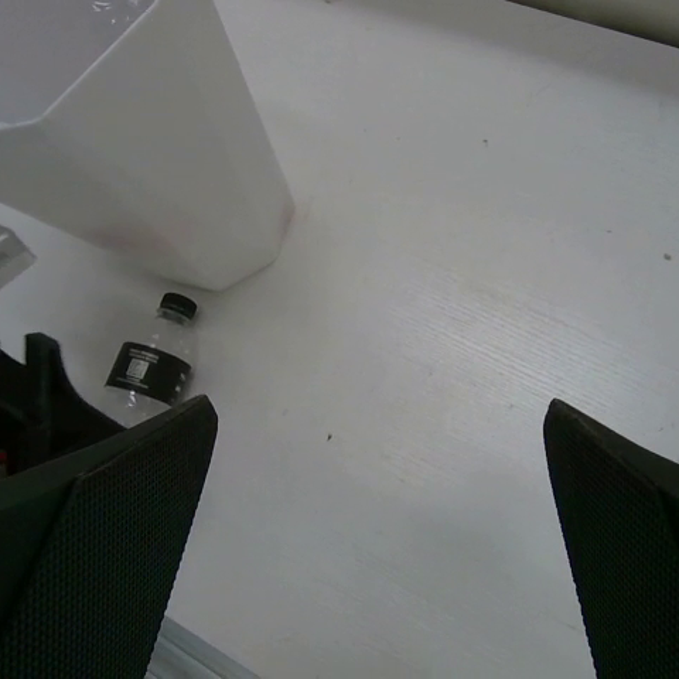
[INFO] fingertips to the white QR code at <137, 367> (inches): 15.6
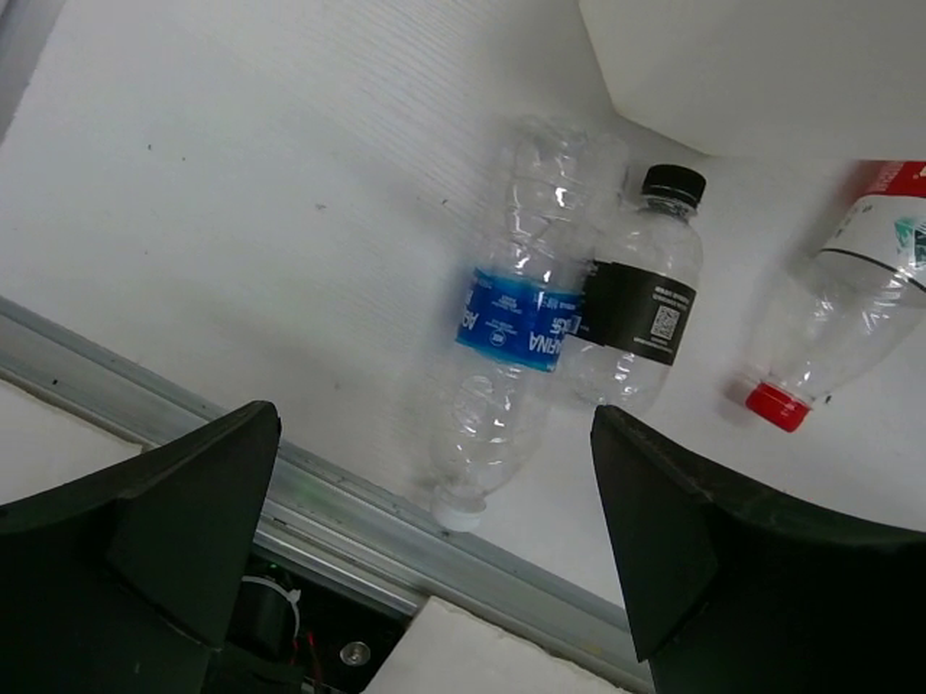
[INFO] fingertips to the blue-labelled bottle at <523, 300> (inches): 5.7
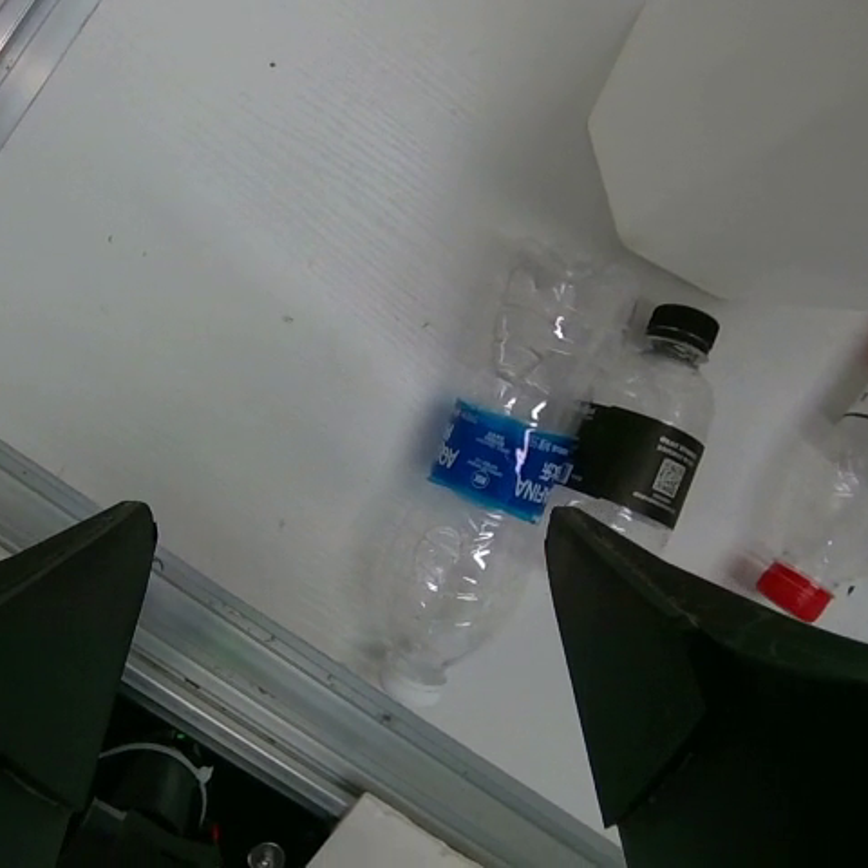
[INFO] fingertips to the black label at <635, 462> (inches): 8.3
